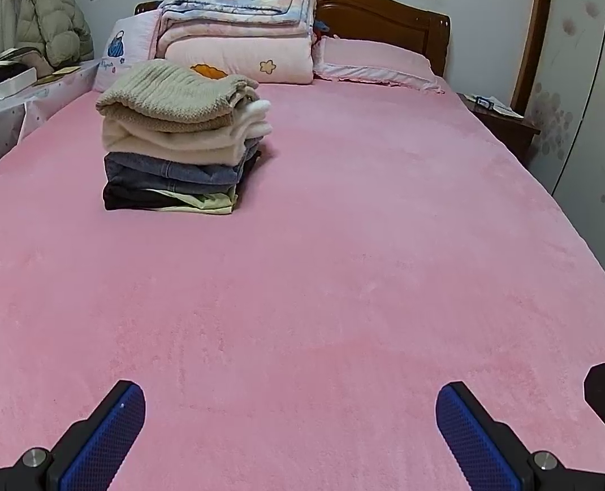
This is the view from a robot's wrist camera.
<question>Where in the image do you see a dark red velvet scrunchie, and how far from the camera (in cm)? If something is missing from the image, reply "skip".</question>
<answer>skip</answer>
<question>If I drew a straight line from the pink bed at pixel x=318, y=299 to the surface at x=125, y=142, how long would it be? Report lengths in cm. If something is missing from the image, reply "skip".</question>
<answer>around 41.9 centimeters</answer>
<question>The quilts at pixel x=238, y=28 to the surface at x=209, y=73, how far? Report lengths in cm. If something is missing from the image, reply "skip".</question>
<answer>around 22.5 centimeters</answer>
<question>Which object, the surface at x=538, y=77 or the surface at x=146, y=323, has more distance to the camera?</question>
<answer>the surface at x=538, y=77</answer>
